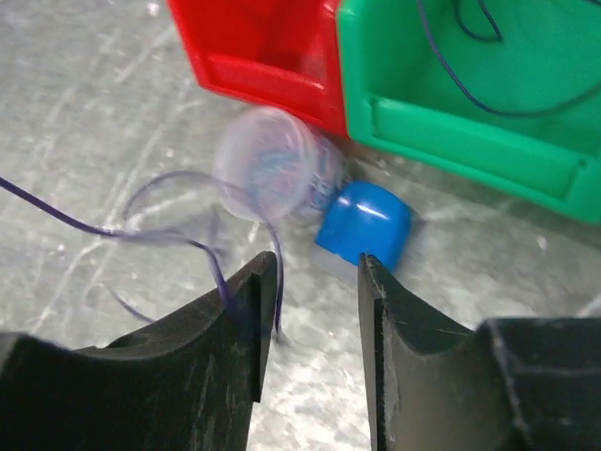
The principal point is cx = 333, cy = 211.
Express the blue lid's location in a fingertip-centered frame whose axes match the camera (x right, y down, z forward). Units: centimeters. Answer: (2.2, -1.0, 7.4)
